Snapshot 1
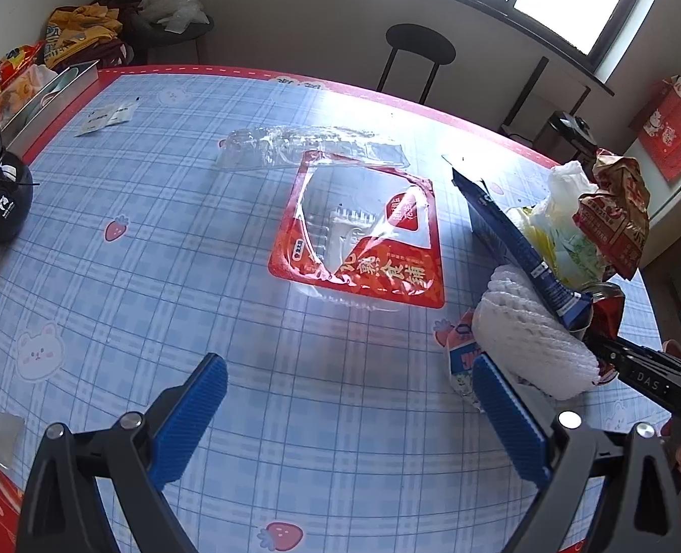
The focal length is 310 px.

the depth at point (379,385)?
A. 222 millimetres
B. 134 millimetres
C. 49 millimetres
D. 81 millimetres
A
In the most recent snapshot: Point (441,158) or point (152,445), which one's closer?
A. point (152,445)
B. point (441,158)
A
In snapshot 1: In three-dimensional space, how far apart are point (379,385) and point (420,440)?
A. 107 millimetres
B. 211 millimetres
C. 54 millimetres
C
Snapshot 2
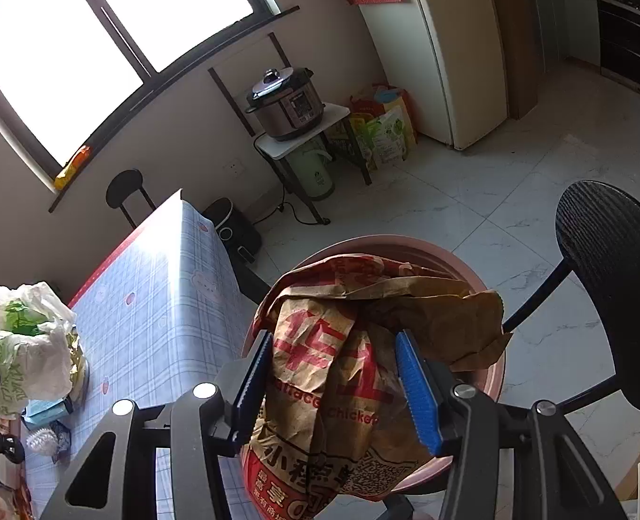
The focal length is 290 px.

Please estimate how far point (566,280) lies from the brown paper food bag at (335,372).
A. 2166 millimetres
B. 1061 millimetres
B
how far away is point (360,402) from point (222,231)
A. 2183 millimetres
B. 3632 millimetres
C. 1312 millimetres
C
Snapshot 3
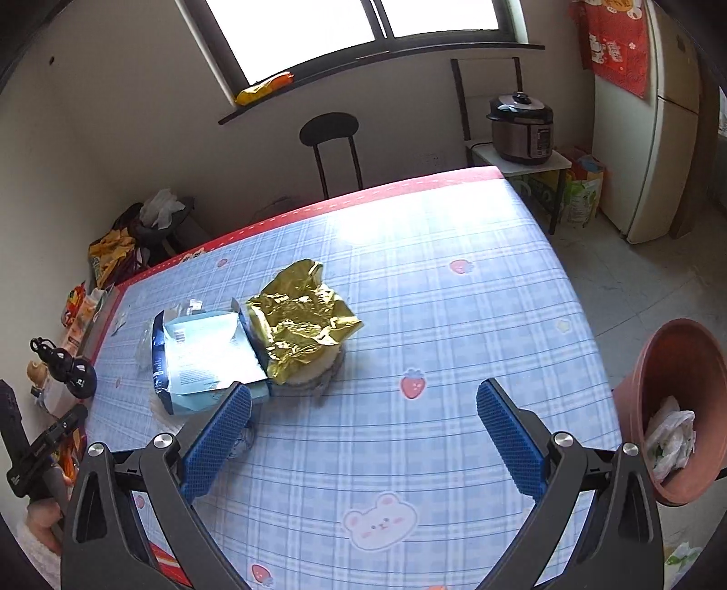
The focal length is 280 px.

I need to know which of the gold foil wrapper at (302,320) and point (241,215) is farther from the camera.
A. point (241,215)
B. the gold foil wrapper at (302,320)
A
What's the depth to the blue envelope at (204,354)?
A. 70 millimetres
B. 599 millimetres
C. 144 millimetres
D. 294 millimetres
D
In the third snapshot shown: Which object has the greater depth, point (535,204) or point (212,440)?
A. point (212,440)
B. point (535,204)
B
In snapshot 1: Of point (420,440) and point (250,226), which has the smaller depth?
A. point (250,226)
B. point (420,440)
B
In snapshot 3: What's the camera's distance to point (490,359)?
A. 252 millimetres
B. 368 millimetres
A
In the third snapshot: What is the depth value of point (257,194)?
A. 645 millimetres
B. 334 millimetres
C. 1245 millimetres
C
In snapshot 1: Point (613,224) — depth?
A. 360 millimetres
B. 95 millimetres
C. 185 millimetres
C
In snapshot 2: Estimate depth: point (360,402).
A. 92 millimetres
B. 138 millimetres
A
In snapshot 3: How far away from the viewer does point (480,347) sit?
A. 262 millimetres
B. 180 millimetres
A
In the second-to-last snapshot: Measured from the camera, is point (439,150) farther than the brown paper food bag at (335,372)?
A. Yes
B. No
A
